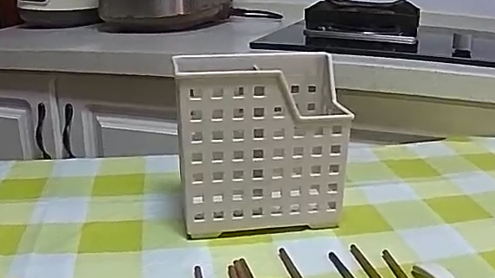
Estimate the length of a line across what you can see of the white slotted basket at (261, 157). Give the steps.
Real size ≈ 14.3 cm
Edges: (180, 149), (348, 138)
Size in the image = √((348 - 180)² + (149 - 138)²) = 168 px
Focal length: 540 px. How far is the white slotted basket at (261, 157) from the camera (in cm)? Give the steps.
Distance = focal length × real size / size in the image = 540 × 14.3 / 168 = 46.0 cm
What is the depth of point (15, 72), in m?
0.969
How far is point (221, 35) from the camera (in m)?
1.022
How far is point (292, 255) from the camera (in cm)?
44.0
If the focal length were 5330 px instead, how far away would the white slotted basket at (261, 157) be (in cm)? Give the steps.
Distance = focal length × real size / size in the image = 5330 × 14.3 / 168 = 453.7 cm
